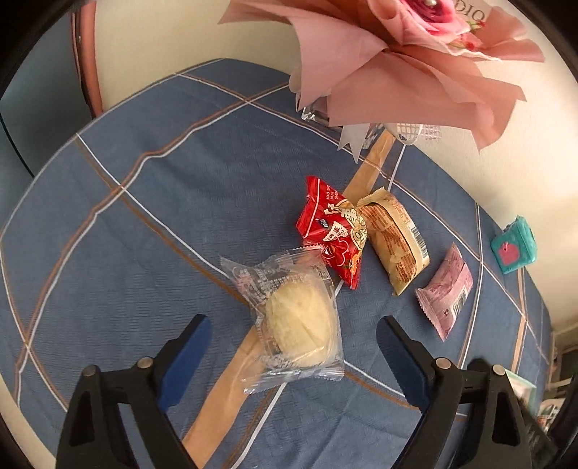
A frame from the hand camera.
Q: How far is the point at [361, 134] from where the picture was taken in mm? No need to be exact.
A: The depth is 196 mm.
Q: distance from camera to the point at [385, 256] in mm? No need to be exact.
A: It's 196 mm away.
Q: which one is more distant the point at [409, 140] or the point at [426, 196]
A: Farther: the point at [426, 196]
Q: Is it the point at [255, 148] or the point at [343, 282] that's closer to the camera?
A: The point at [343, 282] is the nearer one.
